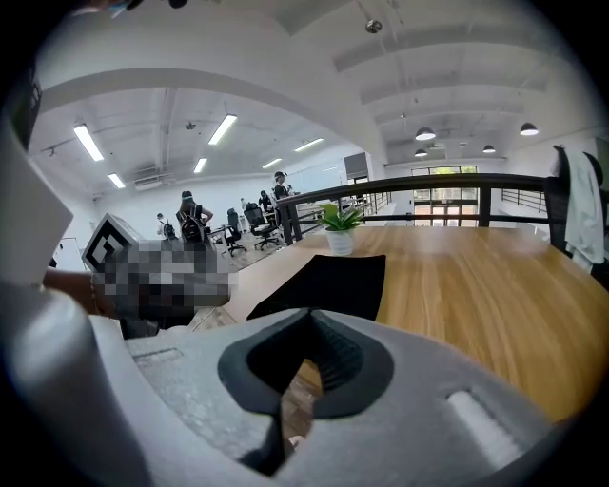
What's the depth of pixel (241,312) in this frame? 0.30 metres
Pixel (280,276) vs pixel (194,150): is the first one farther from the camera? no
the depth at pixel (363,145)? 3.35 metres
Distance of pixel (236,230) relative to pixel (363,145)? 4.06 metres
Pixel (391,292) and pixel (198,153): which one is nearer to the camera? pixel (391,292)
